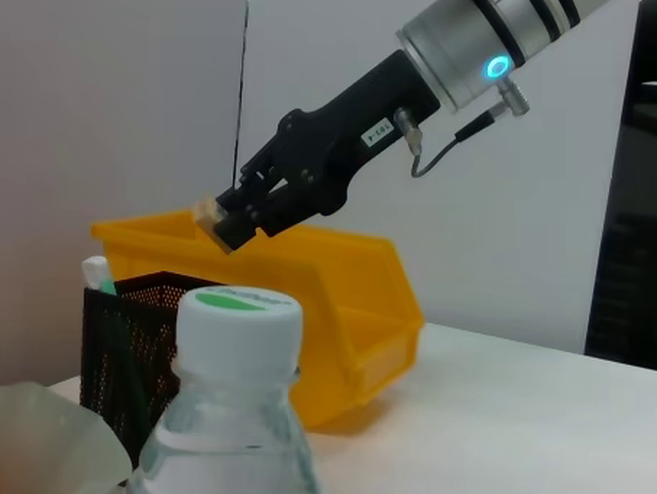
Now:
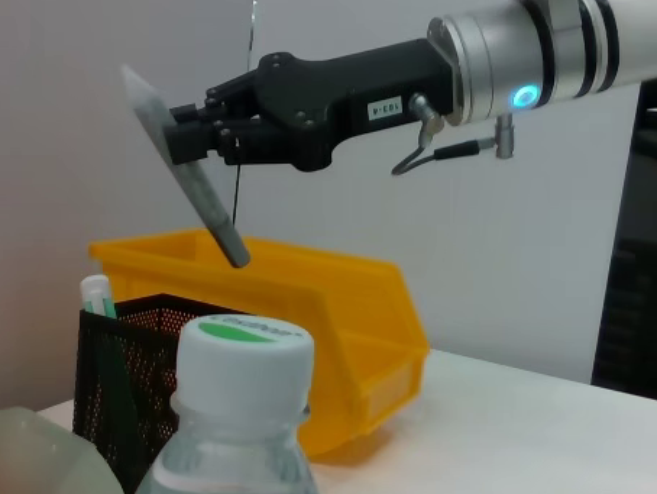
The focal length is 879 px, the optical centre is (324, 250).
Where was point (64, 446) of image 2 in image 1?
[72, 418]
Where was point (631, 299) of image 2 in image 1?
[627, 271]
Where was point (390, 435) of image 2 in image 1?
[385, 405]
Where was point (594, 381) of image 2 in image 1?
[586, 352]
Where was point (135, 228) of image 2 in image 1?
[135, 208]
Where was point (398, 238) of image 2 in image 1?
[394, 214]
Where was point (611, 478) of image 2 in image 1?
[600, 444]
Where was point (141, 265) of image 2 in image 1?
[142, 244]
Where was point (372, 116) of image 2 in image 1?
moved
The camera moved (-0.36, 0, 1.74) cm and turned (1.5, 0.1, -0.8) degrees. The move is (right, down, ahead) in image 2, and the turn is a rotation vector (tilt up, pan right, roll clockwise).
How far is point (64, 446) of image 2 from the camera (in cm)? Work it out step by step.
Match in image 1: (72, 418)
Lens distortion: small
Without the rotation = (72, 418) rotated by (-1.5, -0.1, 0.8) degrees = (66, 438)
Disparity in y = 438 - 446 = -8 px, too small to triangulate
Depth ≈ 43.9 cm
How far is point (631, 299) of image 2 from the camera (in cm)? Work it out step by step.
Match in image 1: (627, 271)
Lens distortion: small
Without the rotation = (627, 271) rotated by (-1.5, -0.1, 0.8) degrees = (625, 298)
Disparity in x = 625 - 631 = -6 px, too small to triangulate
Depth ≈ 173.3 cm
